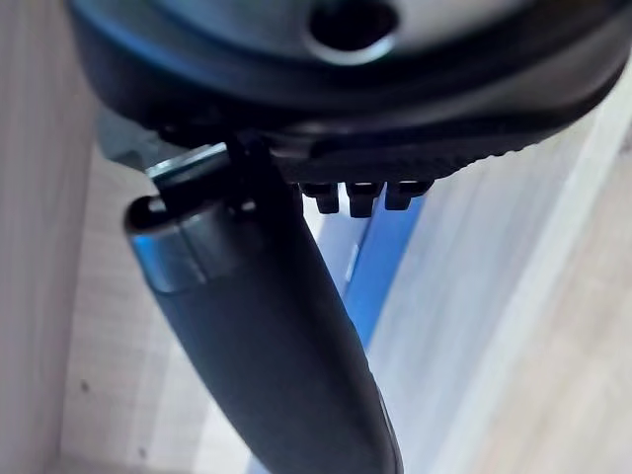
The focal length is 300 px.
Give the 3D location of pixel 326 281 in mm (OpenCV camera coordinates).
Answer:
(1, 9, 67)

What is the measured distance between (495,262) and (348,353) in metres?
0.125

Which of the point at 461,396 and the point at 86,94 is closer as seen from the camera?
the point at 461,396

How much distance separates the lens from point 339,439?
71 millimetres

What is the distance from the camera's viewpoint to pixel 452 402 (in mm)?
170

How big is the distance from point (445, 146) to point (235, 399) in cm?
6.7

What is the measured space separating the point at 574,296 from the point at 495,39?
199mm

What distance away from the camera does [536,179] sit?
0.147 m

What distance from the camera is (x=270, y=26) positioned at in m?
0.039

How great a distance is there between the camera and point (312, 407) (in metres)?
0.066

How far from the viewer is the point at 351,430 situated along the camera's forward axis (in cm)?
7.2

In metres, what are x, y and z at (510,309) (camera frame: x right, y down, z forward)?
(0.091, 0.034, 0.145)

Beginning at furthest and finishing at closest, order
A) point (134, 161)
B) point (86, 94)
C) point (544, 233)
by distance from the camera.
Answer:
point (86, 94) → point (544, 233) → point (134, 161)

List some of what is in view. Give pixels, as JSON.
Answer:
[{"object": "blue folder", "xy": [380, 261]}]

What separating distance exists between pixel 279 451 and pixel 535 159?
0.169 m

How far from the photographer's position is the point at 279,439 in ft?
0.225

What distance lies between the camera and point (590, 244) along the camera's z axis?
15.2cm

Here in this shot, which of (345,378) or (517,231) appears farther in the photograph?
(517,231)
